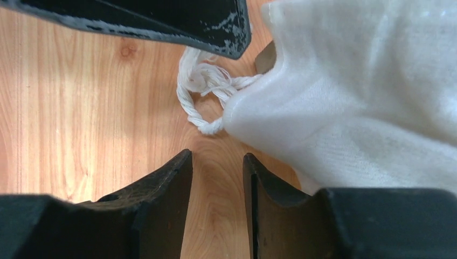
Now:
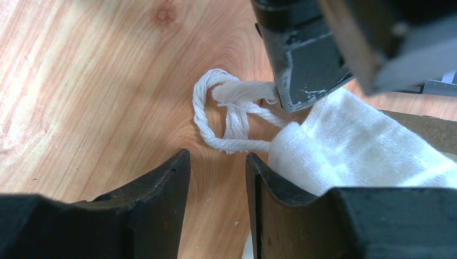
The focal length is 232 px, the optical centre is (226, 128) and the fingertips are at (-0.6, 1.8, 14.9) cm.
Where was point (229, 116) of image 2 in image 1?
[220, 99]
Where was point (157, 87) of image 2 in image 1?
[148, 107]
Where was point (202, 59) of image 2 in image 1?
[175, 66]
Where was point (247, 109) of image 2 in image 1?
[237, 85]
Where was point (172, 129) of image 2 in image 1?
[179, 135]
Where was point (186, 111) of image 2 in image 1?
[184, 115]
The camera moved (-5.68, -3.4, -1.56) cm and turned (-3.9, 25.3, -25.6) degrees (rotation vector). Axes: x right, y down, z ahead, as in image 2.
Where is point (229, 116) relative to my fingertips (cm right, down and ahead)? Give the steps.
Same point in image 1: (220, 99)
Lens distortion: small
Without the rotation = (220, 99) rotated by (3.9, -25.3, 25.6) degrees = (132, 55)
Disparity in x = 132 - 229 = -97 px
Pixels from centre = 132 - 226 = -94 px
Depth = (focal length · move right - pixels from centre · move ahead) / disparity = (232 · (-5.68) - (-94) · (-1.56)) / (-97) = (-1317.76 - 146.64) / (-97) = -1464.4 / (-97) = 15.1 cm
Right of the camera = (x - centre x) · depth / focal length = (229 - 226) · 15.1 / 232 = 0.2 cm
Down from the camera = (y - centre y) · depth / focal length = (116 - 128) · 15.1 / 232 = -0.8 cm
From the fingertips = (right, down, depth) - fingertips = (0.2, -0.8, 15.1) - (-0.6, 1.8, 14.9) = (0.8, -2.6, 0.2) cm
If I closed now, would that point be between the fingertips? no
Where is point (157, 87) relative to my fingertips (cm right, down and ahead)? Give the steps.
Same point in image 1: (148, 107)
Lens distortion: small
Without the rotation = (148, 107) rotated by (3.9, -25.3, 25.6) degrees = (34, 14)
Disparity in x = 34 - 157 = -123 px
Pixels from centre = 34 - 226 = -192 px
Depth = (focal length · move right - pixels from centre · move ahead) / disparity = (232 · (-5.68) - (-192) · (-1.56)) / (-123) = (-1317.76 - 299.52) / (-123) = -1617.28 / (-123) = 13.1 cm
Right of the camera = (x - centre x) · depth / focal length = (157 - 226) · 13.1 / 232 = -3.9 cm
Down from the camera = (y - centre y) · depth / focal length = (87 - 128) · 13.1 / 232 = -2.3 cm
From the fingertips = (right, down, depth) - fingertips = (-3.9, -2.3, 13.1) - (-0.6, 1.8, 14.9) = (-3.3, -4.1, -1.8) cm
If I closed now, would that point be between the fingertips? no
